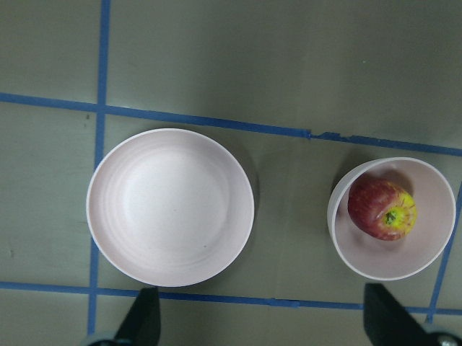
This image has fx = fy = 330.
How far is the apple laterally from where the fingertips are? The horizontal offset in the image from the tool tip to the apple is 158 millimeters right.
How far is the bowl seen at (170, 196) laterally from where the fingertips are? The horizontal offset in the image from the tool tip to the bowl seen at (170, 196) is 92 millimeters left.
Still short of the bowl seen at (170, 196) after the jaws advance 700 millimeters straight ahead? no
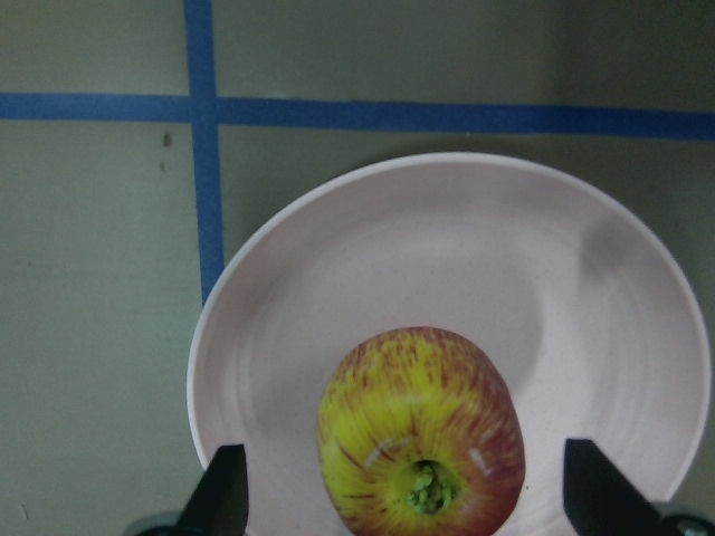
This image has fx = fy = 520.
How far is the apple laterally from where the fingertips are? The horizontal offset in the image from the tool tip to the apple is 5 millimeters right.
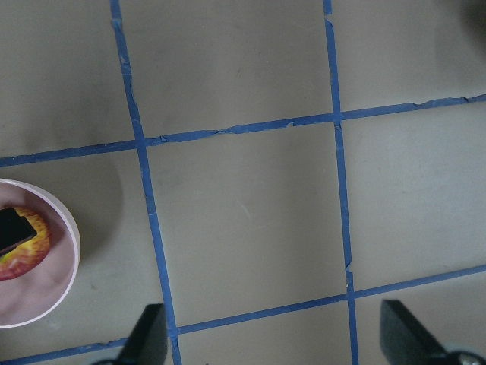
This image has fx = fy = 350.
How far is the bowl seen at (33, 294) laterally from where the fingertips are? The horizontal offset in the image from the tool tip to the bowl is 252 millimeters left.
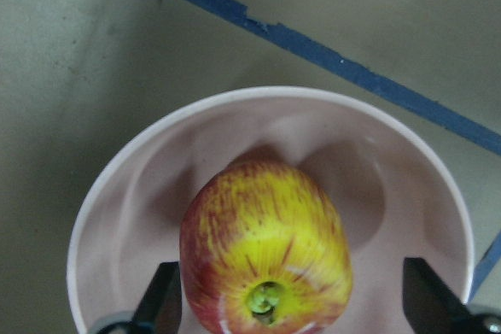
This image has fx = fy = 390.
How far is the apple laterally from where the fingertips are? The horizontal offset in the image from the tool tip to the apple is 9 millimeters left.
